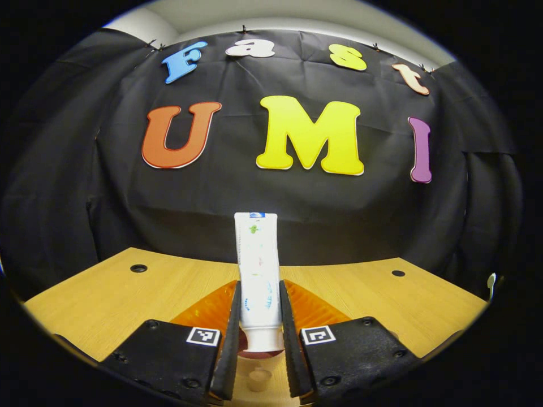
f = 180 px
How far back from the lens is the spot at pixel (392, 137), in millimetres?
511 mm
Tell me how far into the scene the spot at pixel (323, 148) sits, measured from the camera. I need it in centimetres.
51.8 cm
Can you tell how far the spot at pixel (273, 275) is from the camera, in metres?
0.116 m
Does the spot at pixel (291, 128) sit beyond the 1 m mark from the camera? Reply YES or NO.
NO
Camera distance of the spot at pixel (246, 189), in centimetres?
51.0 cm
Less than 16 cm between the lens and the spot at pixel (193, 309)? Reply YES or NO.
YES
